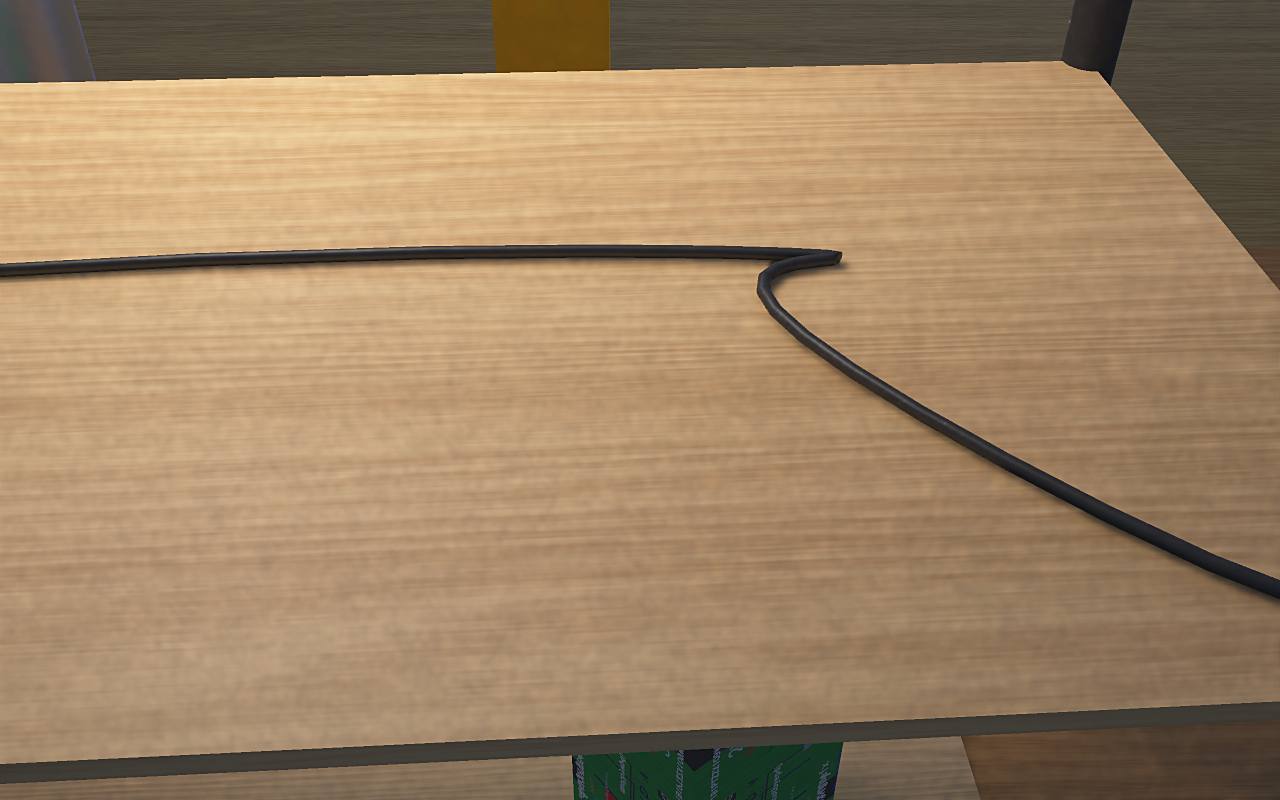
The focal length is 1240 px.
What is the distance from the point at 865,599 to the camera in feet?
0.70

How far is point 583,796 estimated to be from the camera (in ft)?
1.59

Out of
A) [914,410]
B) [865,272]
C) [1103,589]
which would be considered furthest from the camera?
[865,272]

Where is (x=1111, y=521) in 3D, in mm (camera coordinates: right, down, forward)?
(86, 22, 225)

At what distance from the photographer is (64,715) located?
0.19 m

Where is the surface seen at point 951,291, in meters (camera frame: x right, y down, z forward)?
(0.072, -0.025, 0.286)

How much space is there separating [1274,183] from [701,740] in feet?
8.63

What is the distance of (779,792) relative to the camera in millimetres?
444

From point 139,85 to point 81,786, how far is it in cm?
31.1

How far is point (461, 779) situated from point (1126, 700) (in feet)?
1.25

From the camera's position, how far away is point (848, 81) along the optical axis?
14.73 inches

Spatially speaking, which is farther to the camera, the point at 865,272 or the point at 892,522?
the point at 865,272

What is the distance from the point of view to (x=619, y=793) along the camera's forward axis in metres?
0.45

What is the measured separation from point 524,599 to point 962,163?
0.623ft

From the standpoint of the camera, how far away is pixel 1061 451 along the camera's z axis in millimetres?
243

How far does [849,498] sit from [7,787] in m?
0.45

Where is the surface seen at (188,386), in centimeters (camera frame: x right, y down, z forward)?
(-9.4, -0.3, 25.7)

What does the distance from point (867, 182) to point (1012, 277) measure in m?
0.05

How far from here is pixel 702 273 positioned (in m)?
0.29

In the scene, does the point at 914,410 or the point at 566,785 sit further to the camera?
the point at 566,785

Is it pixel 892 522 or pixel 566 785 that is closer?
pixel 892 522

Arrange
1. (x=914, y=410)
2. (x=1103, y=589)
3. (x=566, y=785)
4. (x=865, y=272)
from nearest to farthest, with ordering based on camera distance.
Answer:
(x=1103, y=589) < (x=914, y=410) < (x=865, y=272) < (x=566, y=785)

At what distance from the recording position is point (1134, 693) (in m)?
0.20
